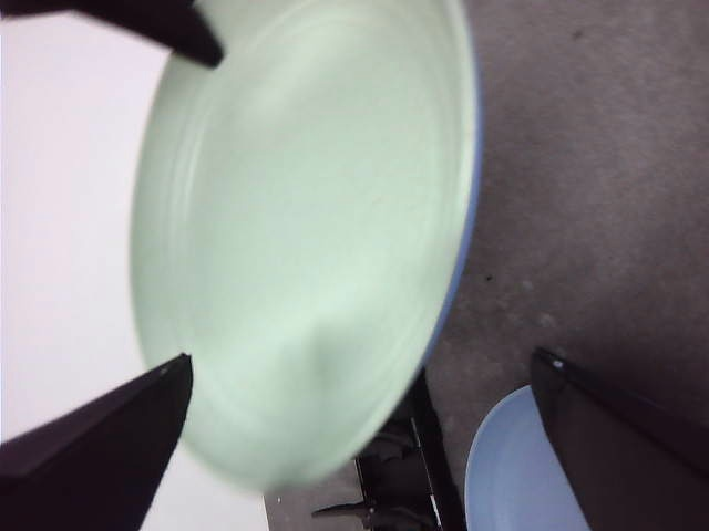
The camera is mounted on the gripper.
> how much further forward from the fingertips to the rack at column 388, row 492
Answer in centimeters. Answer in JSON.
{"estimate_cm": 22.8}
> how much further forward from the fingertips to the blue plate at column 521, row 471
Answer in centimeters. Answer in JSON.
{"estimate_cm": 16.3}
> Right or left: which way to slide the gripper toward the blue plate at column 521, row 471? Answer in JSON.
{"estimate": "right"}
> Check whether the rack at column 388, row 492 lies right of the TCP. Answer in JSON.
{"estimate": true}
